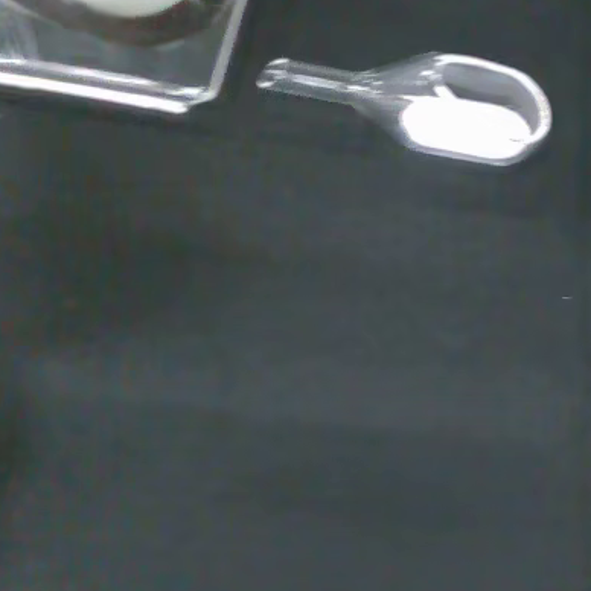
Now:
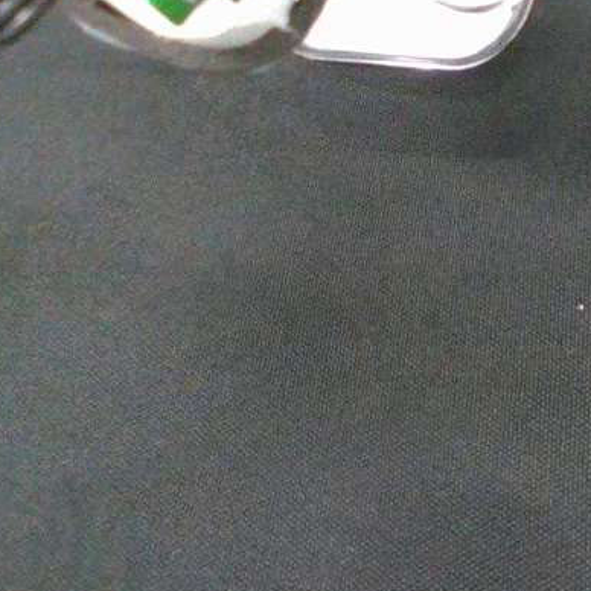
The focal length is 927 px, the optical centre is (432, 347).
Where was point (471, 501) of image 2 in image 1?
[518, 387]
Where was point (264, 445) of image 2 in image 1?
[413, 356]
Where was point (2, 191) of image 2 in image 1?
[245, 209]
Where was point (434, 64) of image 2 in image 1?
[486, 155]
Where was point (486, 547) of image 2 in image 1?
[527, 408]
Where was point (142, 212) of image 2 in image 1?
[329, 228]
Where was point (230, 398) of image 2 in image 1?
[392, 332]
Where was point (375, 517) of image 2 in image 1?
[472, 393]
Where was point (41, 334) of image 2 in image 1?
[284, 292]
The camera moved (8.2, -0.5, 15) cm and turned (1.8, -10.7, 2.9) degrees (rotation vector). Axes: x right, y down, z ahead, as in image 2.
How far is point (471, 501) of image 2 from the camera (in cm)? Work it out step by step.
Same point in image 1: (518, 387)
Lens distortion: small
With the camera's turn undone = (518, 387) rotated by (-1.8, 10.7, -2.9) degrees = (701, 409)
Parallax in x = 701 - 471 = 230 px
Pixels from centre = 701 - 432 = 269 px
Depth = (focal length × move right - pixels from centre × move ahead) / parallax = (927 × 8.2 - 269 × 15) / 230 = (7601.4 - 4035) / 230 = 3566.4 / 230 = 15.5 cm
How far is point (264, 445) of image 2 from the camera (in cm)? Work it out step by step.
Same point in image 1: (413, 356)
Lens distortion: small
With the camera's turn undone = (413, 356) rotated by (-1.8, 10.7, -2.9) degrees = (589, 382)
Parallax in x = 589 - 264 = 325 px
Pixels from centre = 589 - 432 = 157 px
Depth = (focal length × move right - pixels from centre × move ahead) / parallax = (927 × 8.2 - 157 × 15) / 325 = (7601.4 - 2355) / 325 = 5246.4 / 325 = 16.1 cm
